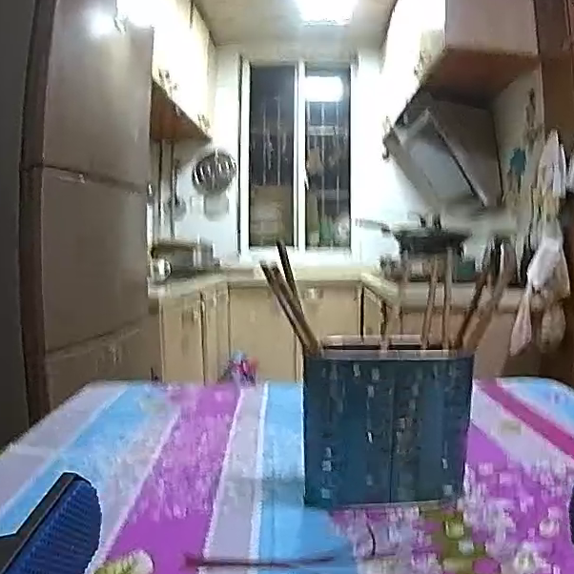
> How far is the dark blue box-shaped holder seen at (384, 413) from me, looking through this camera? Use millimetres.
483 millimetres.
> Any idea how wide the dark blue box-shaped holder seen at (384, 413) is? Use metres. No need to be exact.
0.14 metres.
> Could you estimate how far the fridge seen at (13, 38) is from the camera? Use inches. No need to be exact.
37 inches.
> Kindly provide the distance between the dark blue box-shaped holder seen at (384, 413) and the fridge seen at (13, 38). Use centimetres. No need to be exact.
102 centimetres.
